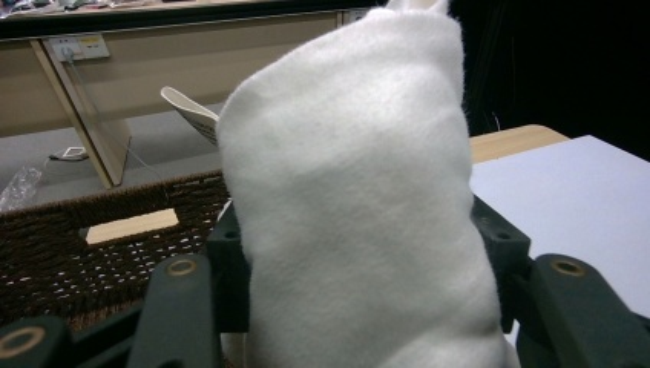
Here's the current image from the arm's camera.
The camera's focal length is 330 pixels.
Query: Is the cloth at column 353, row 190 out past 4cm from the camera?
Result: Yes.
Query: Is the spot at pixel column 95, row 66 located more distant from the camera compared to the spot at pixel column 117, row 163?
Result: No.
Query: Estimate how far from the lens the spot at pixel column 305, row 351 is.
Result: About 6.3cm.
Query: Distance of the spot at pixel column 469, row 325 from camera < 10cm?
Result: Yes.
